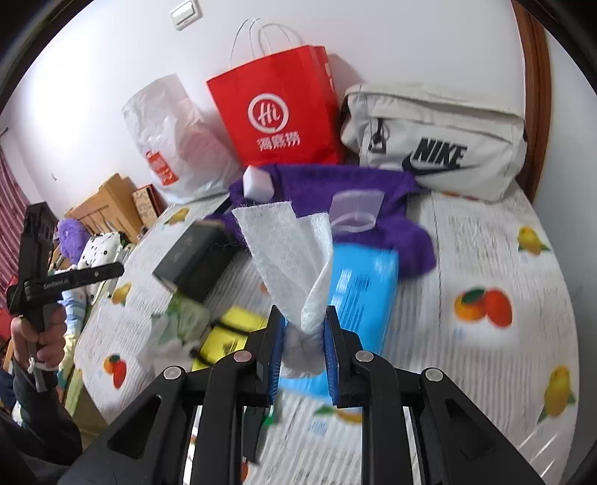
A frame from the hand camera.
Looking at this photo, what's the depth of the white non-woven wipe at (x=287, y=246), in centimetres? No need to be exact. about 9 centimetres
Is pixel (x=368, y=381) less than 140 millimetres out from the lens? yes
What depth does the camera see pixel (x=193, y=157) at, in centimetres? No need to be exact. about 44 centimetres
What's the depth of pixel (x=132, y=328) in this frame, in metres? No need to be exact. about 0.31 metres
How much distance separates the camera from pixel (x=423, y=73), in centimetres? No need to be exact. about 32 centimetres
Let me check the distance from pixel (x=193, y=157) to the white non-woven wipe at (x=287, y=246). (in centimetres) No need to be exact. about 47 centimetres
